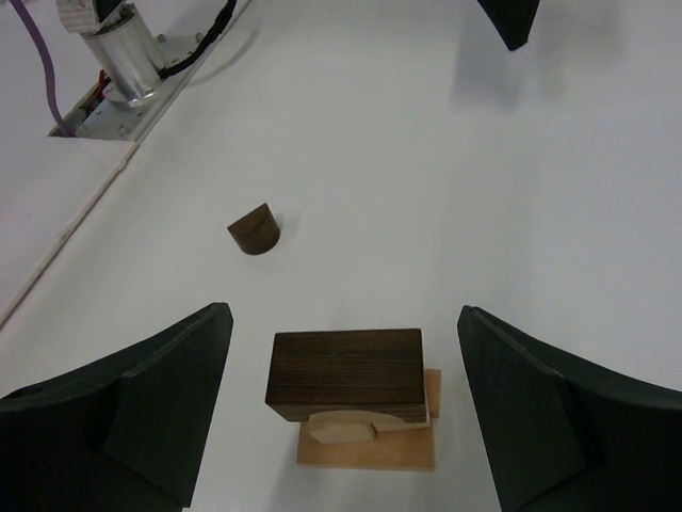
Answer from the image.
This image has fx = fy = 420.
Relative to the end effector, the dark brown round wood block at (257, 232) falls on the left.
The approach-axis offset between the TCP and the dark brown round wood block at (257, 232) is 14.0 cm.
